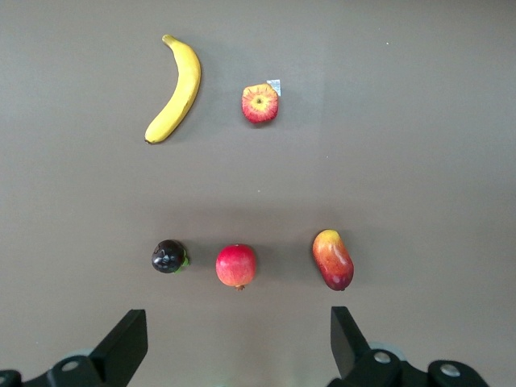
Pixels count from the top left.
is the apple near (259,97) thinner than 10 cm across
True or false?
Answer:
true
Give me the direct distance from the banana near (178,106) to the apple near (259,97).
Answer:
Taking depth into account, the banana near (178,106) and the apple near (259,97) are 14.4 cm apart.
